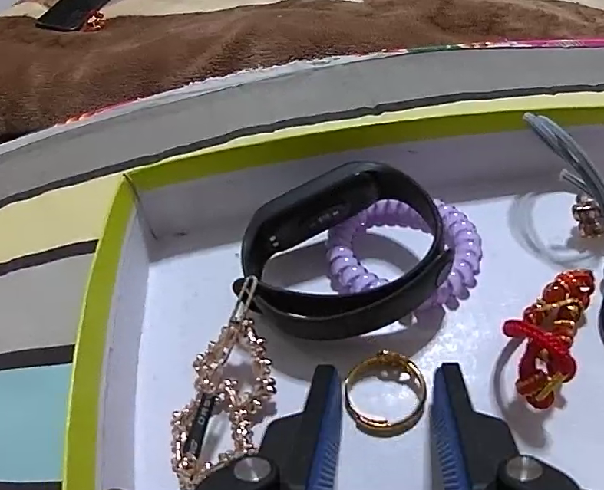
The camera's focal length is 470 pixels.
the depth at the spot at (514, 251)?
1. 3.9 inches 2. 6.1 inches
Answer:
2
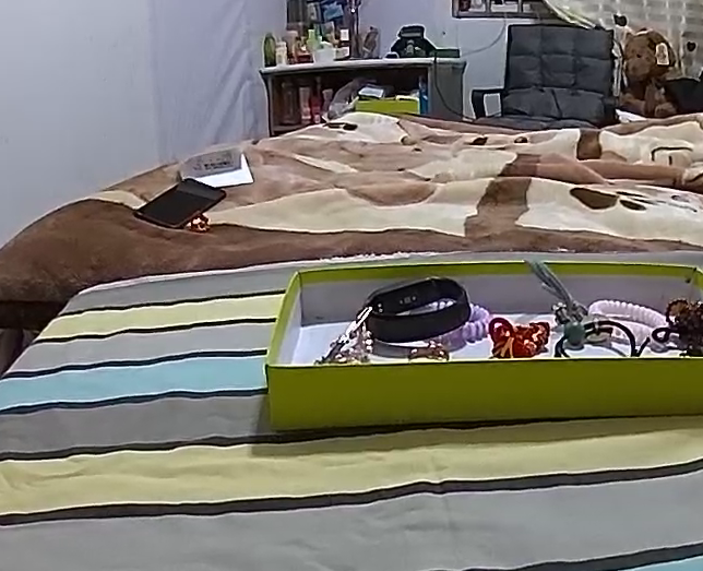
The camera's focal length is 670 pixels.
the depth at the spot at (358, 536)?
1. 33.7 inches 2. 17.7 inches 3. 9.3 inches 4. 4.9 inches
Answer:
3
